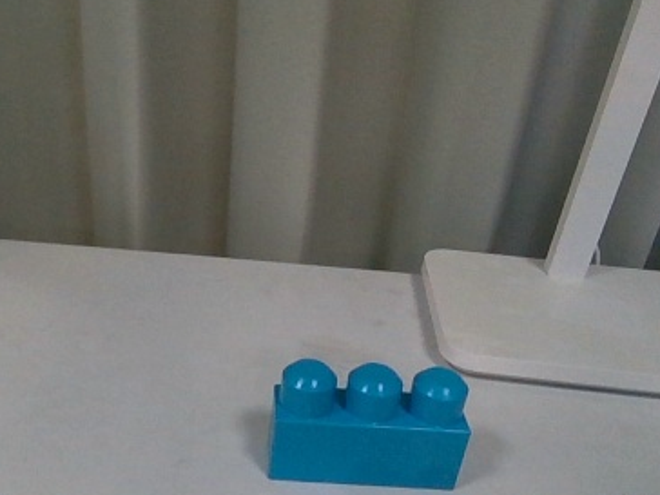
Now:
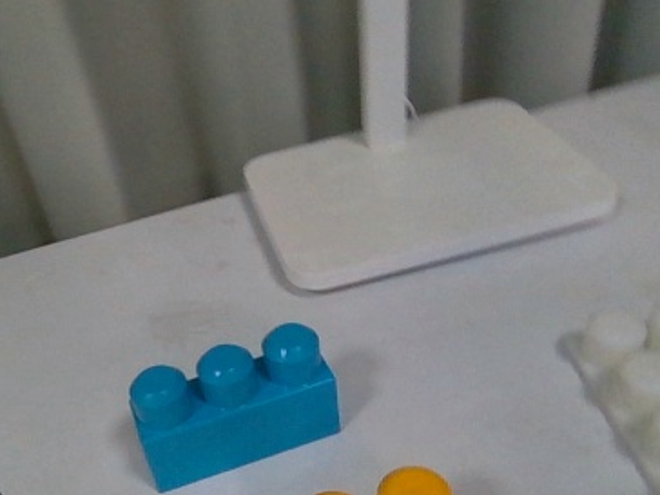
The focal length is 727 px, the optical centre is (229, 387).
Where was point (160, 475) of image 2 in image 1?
[275, 462]
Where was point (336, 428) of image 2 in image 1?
[450, 485]
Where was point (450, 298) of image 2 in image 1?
[590, 419]
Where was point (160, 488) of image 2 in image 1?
[270, 475]
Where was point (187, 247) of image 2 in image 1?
[352, 299]
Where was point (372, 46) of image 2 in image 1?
[585, 182]
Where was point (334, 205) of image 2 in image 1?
[502, 307]
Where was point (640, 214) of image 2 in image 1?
out of view
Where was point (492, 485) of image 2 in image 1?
out of view
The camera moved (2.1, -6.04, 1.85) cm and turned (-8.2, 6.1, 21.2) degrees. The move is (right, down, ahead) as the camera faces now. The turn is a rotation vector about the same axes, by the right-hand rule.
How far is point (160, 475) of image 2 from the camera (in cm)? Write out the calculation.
Same point in image 1: (275, 462)
Lens distortion: small
Without the rotation = (275, 462) rotated by (8.2, -6.1, -21.2) degrees = (204, 352)
Disparity in y = 352 − 475 = -123 px
Pixels from centre = 352 − 387 = -35 px
Depth = (focal length × move down − pixels from centre × move ahead) / disparity = (727 × (-6.04) − (-35) × 1.85) / (-123) = (-4391.08 − (-64.75)) / (-123) = -4326.33 / (-123) = 35.2 cm
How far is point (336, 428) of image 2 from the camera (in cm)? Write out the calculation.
Same point in image 1: (450, 485)
Lens distortion: small
Without the rotation = (450, 485) rotated by (8.2, -6.1, -21.2) degrees = (370, 311)
Disparity in y = 311 − 428 = -117 px
Pixels from centre = 311 − 387 = -76 px
Depth = (focal length × move down − pixels from centre × move ahead) / disparity = (727 × (-6.04) − (-76) × 1.85) / (-117) = (-4391.08 − (-140.6)) / (-117) = -4250.48 / (-117) = 36.3 cm
